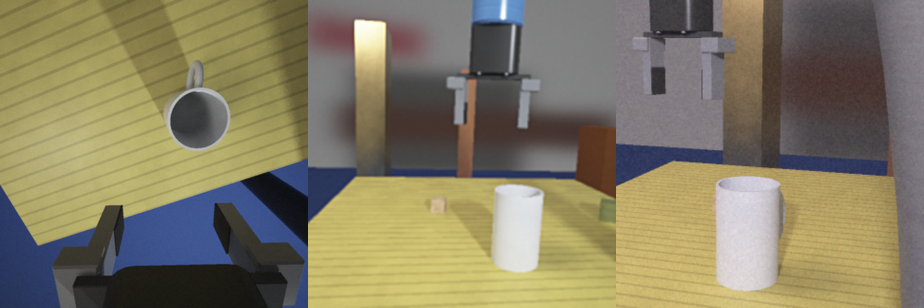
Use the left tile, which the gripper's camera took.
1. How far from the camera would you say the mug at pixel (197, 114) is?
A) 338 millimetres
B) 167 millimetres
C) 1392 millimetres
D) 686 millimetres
A
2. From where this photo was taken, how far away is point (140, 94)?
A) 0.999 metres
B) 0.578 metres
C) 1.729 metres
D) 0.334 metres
D
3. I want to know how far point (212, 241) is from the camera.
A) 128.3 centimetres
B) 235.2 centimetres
A
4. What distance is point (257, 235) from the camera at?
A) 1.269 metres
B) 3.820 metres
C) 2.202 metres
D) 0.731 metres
A
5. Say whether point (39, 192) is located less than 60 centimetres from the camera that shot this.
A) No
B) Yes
B
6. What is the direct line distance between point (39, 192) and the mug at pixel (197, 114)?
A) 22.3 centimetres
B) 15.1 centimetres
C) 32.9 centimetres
C
